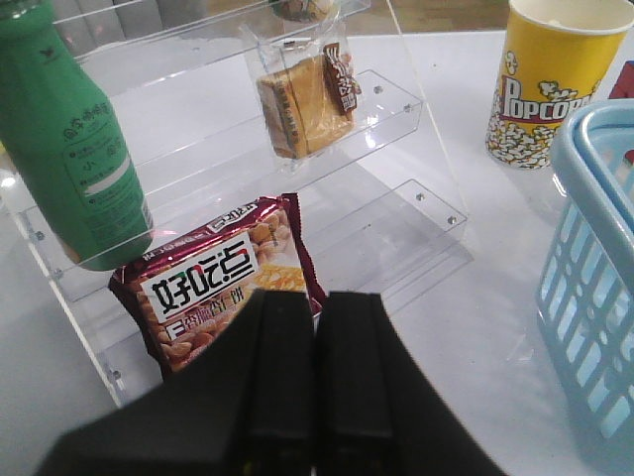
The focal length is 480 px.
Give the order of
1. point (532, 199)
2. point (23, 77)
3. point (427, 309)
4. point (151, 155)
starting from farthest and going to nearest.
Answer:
point (151, 155) > point (532, 199) > point (427, 309) > point (23, 77)

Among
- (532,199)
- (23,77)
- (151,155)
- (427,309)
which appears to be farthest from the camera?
(151,155)

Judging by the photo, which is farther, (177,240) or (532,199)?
(532,199)

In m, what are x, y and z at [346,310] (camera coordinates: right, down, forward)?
(0.006, 0.020, 0.105)

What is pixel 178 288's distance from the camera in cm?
33.0

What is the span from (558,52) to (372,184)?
227mm

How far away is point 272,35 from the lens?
40.0 cm

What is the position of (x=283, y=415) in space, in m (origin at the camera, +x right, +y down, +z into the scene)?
(-0.005, 0.030, 0.074)

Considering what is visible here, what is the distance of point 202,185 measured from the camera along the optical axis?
0.570 meters

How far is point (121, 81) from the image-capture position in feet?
1.153

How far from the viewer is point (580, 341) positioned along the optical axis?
35.7cm

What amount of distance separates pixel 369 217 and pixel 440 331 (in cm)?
15.1

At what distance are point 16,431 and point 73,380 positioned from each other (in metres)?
0.052

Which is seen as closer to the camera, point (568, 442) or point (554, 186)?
point (568, 442)

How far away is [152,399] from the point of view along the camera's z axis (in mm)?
71

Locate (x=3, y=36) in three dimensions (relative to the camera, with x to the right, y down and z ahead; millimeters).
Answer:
(-156, -89, 242)

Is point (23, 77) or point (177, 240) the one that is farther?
point (177, 240)

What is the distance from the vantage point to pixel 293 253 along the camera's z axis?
0.379 meters

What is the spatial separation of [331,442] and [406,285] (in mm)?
406

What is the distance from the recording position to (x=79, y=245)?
33.0 cm

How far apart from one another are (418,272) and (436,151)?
0.647 ft

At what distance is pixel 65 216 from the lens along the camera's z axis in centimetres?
31.3

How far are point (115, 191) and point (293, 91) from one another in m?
0.160
